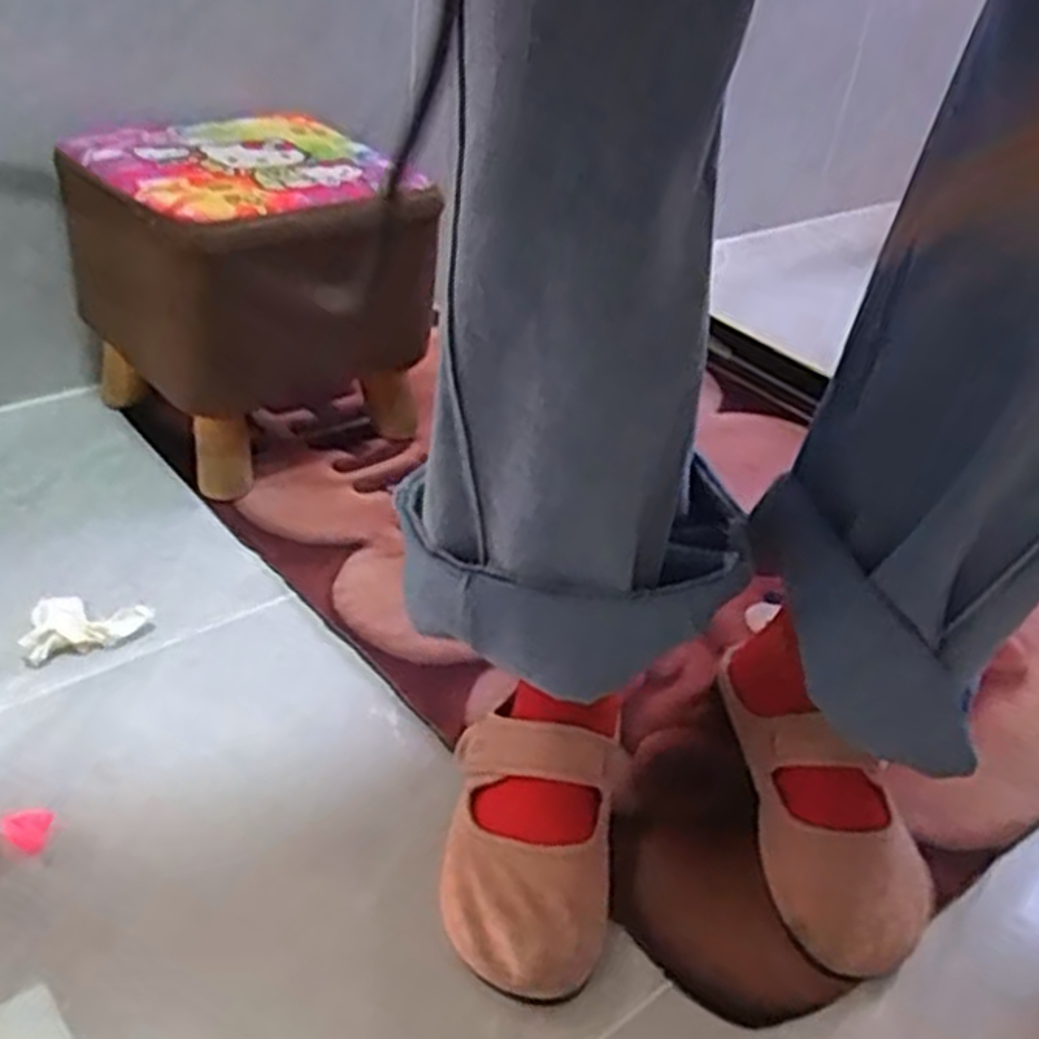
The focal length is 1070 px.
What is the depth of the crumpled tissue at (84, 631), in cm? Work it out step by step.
Endpoints: (17, 643), (152, 609)
Real span ~ 9.9 cm
Span in pixels = sqrt((152 - 17)**2 + (643 - 609)**2) = 139 px
Depth = focal length * real span / span in pixels = 1070 * 9.9 / 139 = 76.2 cm
